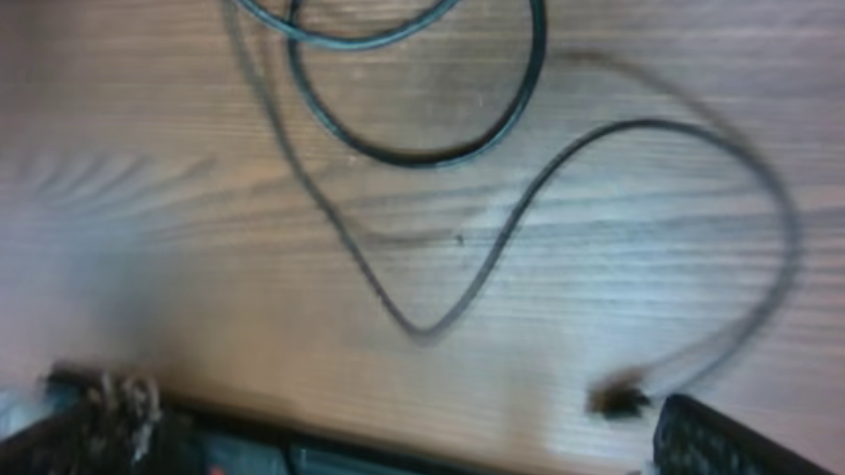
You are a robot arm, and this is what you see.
(1) Does the plug measure wider than 4 centimetres across?
A: No
B: Yes
Solution: A
